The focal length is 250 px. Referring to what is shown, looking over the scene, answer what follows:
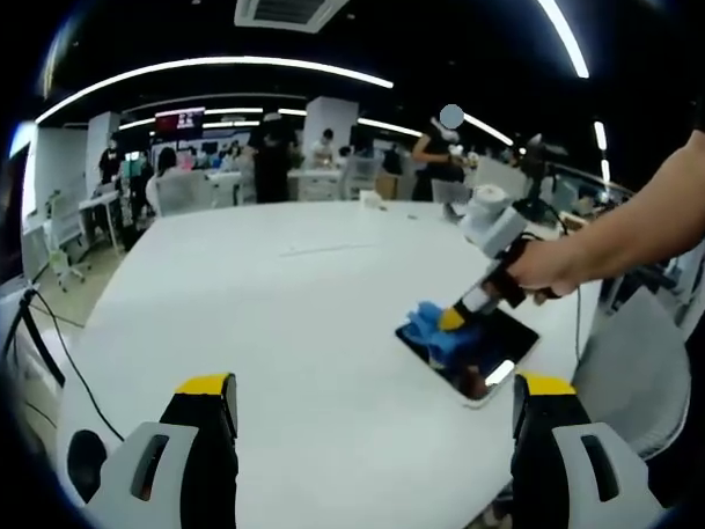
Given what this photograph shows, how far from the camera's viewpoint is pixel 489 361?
28.0 centimetres

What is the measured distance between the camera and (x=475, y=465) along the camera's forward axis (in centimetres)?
15.2

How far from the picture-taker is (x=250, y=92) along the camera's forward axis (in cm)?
381.9

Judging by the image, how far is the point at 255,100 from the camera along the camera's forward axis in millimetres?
4106

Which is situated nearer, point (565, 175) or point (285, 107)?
point (565, 175)

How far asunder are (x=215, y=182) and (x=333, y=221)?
7.164ft

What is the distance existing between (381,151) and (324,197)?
271.6 cm

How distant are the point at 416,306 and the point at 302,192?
109.63 inches

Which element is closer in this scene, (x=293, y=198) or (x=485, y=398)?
(x=485, y=398)

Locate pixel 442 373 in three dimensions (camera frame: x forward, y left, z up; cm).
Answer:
(26.6, -10.9, -13.3)

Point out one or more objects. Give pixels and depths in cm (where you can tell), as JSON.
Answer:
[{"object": "blue cleaning cloth", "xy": [431, 330], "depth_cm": 32.1}, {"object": "chair", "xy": [628, 379]}, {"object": "white round table", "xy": [298, 321], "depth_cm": 35.1}, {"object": "flat rectangular mirror", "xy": [485, 358]}]

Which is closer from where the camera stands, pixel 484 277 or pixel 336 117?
pixel 484 277

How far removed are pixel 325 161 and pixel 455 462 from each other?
14.059 ft

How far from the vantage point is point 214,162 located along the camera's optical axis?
438.9cm

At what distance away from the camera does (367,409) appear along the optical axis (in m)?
0.22

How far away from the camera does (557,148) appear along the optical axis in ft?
10.85

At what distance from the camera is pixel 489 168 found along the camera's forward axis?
119.6 centimetres

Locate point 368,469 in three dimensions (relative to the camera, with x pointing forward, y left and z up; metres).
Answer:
(0.160, -0.011, -0.179)
